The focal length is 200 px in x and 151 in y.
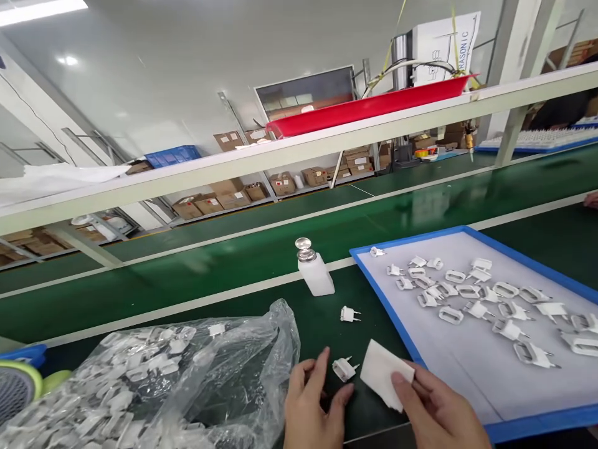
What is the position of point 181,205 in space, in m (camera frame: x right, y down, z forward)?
(-1.981, -0.419, 3.426)

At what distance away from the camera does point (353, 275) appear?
0.52 meters

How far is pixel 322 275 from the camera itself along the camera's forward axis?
0.45 metres

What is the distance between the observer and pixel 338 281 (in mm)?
520

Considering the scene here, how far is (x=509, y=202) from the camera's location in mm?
1166

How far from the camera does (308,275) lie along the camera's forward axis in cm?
43.9

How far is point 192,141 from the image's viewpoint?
299.0 cm

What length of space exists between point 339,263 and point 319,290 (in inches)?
4.79

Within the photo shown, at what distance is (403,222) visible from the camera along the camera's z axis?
6.219ft

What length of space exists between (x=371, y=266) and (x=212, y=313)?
46.7 centimetres

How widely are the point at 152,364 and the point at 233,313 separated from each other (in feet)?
0.61

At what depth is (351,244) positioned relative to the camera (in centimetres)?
142.3

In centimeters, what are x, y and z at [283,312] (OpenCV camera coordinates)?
(-2.8, 21.7, 36.9)

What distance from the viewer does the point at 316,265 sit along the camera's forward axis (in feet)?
1.40

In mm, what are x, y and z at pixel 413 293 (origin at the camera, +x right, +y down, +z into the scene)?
(249, 198, 409)
